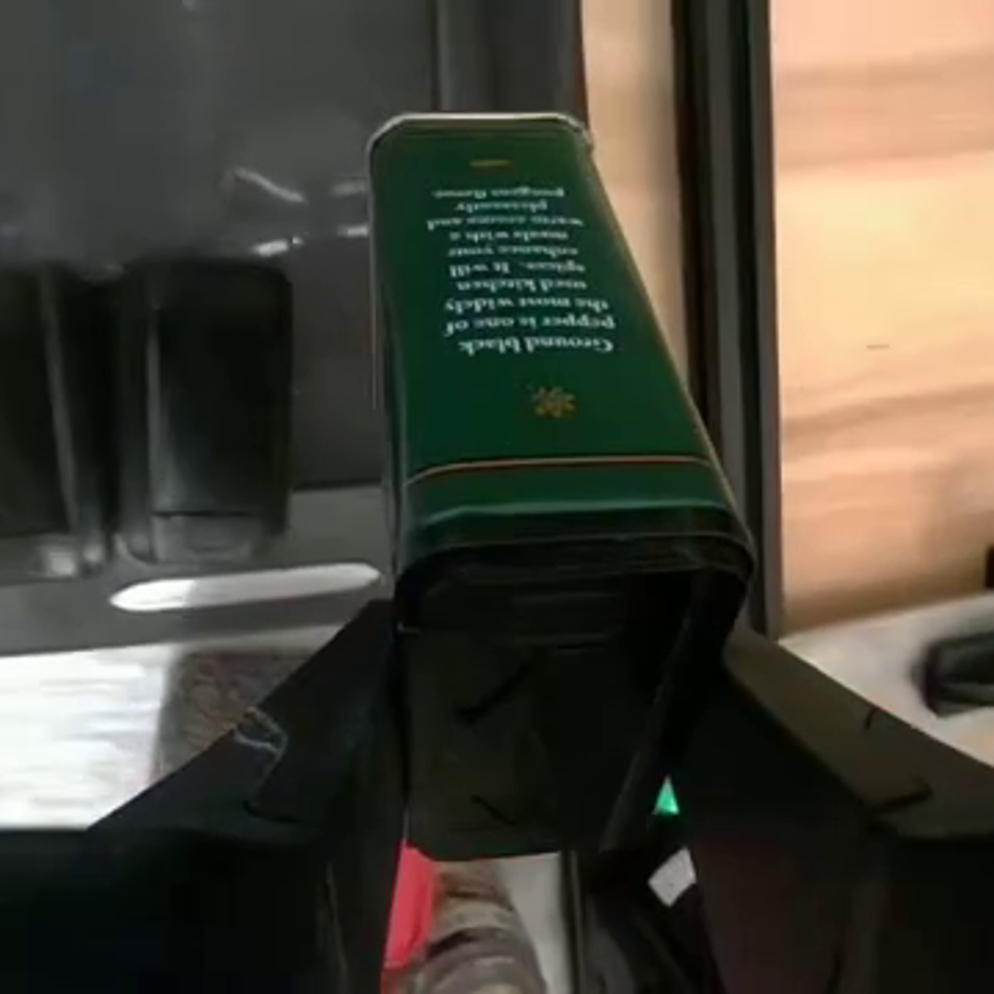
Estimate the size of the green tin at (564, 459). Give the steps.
Real span: about 9.6 cm
Edge pixels: (543, 116), (589, 838)
Span in pixels = sqrt((589 - 543)^2 + (838 - 116)^2) = 723 px
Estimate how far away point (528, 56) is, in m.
0.24
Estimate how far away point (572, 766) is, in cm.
9.6
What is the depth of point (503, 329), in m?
0.09
